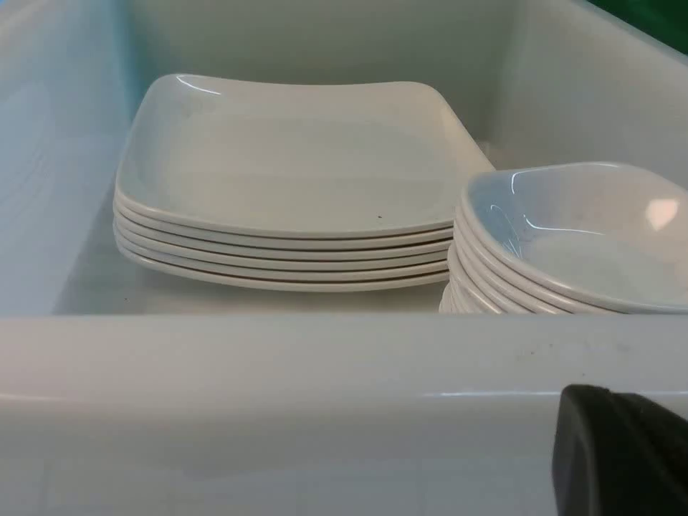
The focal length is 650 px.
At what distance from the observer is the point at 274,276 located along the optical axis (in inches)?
14.31

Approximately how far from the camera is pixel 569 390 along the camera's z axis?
11.1 centimetres

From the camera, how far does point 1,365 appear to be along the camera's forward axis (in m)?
0.12

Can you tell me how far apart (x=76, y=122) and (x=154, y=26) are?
0.510 ft

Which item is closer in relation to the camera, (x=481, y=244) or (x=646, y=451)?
(x=646, y=451)

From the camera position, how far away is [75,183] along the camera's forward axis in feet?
1.36

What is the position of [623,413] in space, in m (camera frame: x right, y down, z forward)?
(0.044, 0.024, 0.100)

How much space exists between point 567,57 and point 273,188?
0.24 metres

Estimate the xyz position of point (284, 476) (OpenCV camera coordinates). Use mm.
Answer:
(-11, 41, 123)

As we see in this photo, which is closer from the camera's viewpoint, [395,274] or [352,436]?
[352,436]

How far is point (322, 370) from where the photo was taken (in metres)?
0.12

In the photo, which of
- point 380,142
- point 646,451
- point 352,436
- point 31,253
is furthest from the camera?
point 380,142

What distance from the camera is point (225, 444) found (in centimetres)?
11.8

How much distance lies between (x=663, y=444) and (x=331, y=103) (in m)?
0.47

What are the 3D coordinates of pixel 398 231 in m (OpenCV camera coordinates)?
(0.030, -0.015, 0.357)

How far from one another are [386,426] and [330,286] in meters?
0.25

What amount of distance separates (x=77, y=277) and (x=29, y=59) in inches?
4.96

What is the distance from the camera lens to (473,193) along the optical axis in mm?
291

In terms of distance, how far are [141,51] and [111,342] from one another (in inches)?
18.77

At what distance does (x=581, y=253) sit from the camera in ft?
1.00

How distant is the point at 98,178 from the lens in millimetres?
460

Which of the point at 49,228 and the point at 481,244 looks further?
the point at 49,228

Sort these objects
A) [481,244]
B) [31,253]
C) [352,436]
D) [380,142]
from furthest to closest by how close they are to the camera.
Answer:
[380,142] → [31,253] → [481,244] → [352,436]
